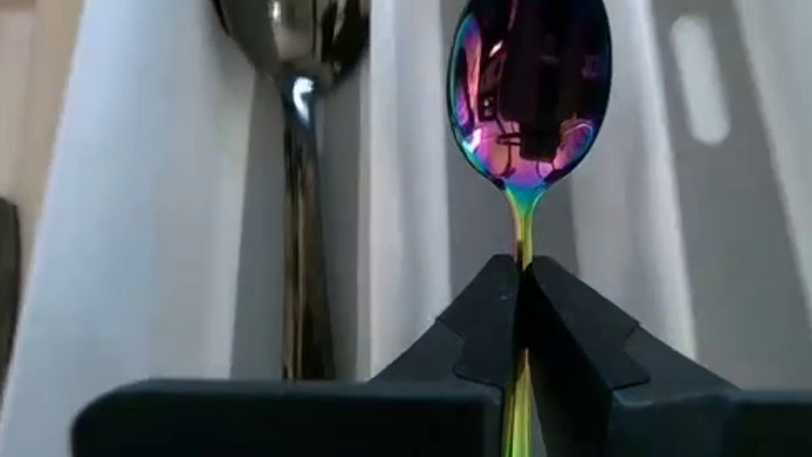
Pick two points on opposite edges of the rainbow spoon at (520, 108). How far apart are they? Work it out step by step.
True size: about 3.3 cm
Opposite edges: (448, 108), (606, 108)
Size in pixels = 606 - 448 = 158 px
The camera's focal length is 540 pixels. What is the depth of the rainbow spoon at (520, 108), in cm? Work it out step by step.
Distance = focal length * true size / size in pixels = 540 * 3.3 / 158 = 11.3 cm
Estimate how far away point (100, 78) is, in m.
0.108
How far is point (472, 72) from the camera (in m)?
0.110
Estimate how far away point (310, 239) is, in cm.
13.7
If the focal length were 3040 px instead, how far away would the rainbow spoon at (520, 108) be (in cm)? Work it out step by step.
Distance = focal length * true size / size in pixels = 3040 * 3.3 / 158 = 63.5 cm
